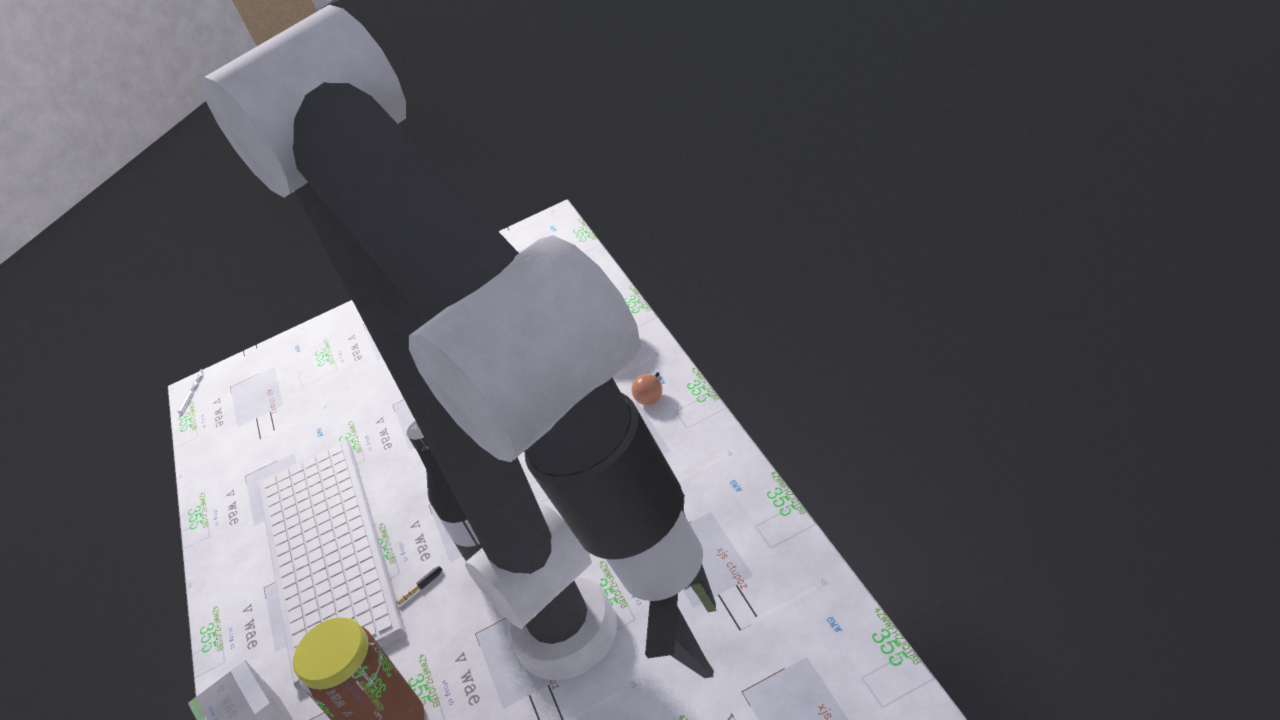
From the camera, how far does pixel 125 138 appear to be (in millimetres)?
4656

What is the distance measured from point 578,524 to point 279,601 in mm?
779

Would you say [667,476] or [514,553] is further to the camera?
[514,553]

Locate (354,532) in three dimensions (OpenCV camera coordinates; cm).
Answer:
(-35.0, 21.1, 133.3)

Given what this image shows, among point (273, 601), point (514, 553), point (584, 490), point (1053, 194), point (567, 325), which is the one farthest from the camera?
point (1053, 194)

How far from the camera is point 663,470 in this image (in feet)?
2.124

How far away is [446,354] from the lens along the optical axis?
0.537 meters

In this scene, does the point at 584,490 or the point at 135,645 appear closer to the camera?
the point at 584,490

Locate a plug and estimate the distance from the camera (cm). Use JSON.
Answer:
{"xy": [421, 583], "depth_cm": 125.4}

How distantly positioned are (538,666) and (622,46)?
348.2 centimetres

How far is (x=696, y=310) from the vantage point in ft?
9.607

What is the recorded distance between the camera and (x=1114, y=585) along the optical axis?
6.618ft

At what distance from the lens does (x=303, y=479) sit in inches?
56.40

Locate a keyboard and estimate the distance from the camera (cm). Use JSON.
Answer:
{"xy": [326, 549], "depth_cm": 132.5}

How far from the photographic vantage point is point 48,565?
9.404 ft

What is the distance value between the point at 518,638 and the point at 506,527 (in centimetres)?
20.4

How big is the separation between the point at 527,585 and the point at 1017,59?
2949 mm

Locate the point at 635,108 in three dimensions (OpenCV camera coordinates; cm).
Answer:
(-1.6, -88.7, 383.9)

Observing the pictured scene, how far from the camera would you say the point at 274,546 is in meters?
1.357
